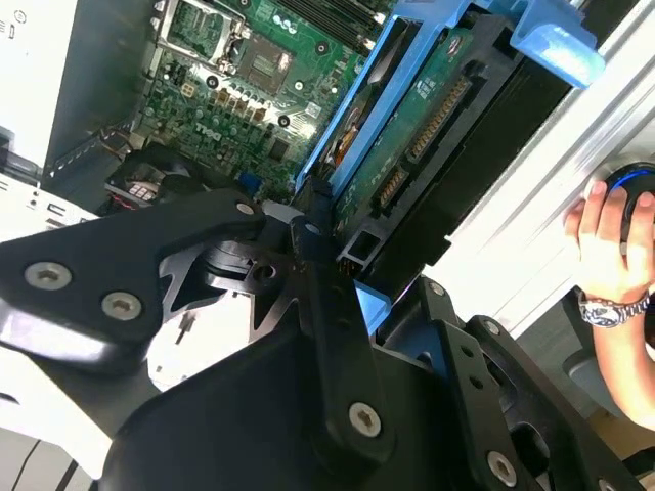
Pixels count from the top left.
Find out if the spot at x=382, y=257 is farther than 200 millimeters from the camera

No

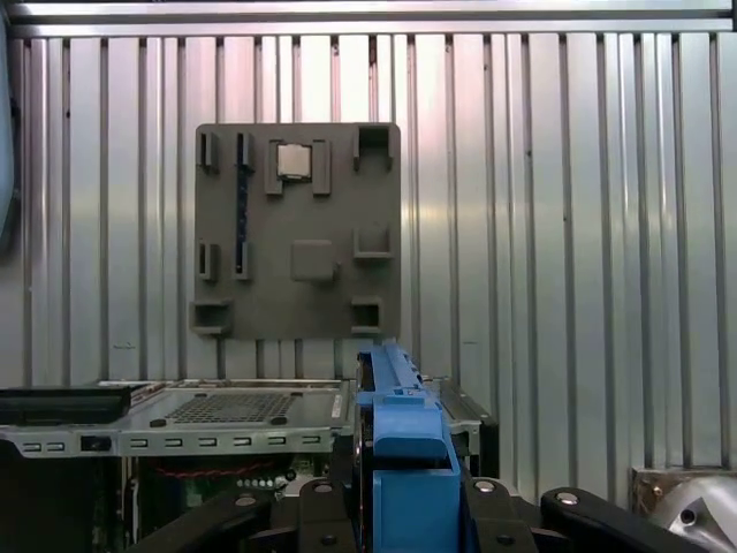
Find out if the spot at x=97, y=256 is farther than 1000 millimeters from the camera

No

